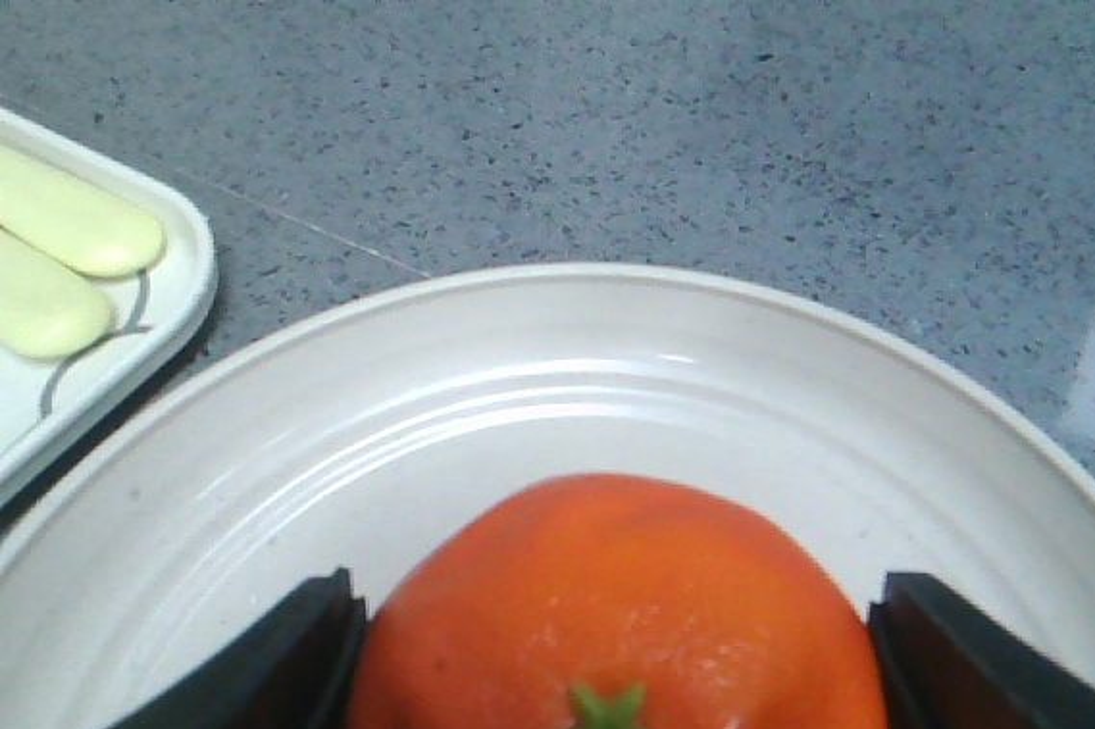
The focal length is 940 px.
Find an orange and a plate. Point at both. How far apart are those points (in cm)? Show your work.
Orange: pixel (618, 712), depth: about 8.3 cm
Plate: pixel (370, 427), depth: about 18.1 cm
Difference across the image: about 5.3 cm
Depth difference = 18.1 - 8.3 = 9.8 cm
Distance = sqrt(difference across the image^2 + depth difference^2) = sqrt(5.3^2 + 9.8^2) = 11.1 cm
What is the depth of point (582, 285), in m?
0.184
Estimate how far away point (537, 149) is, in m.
0.252
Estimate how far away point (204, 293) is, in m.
0.203
